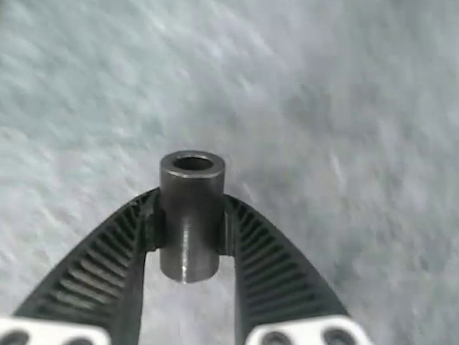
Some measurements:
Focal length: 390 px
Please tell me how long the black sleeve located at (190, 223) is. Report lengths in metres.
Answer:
approx. 0.039 metres
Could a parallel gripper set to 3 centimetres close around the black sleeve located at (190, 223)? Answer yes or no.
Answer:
yes
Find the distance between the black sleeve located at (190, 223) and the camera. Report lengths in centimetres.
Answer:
approx. 11.3 centimetres
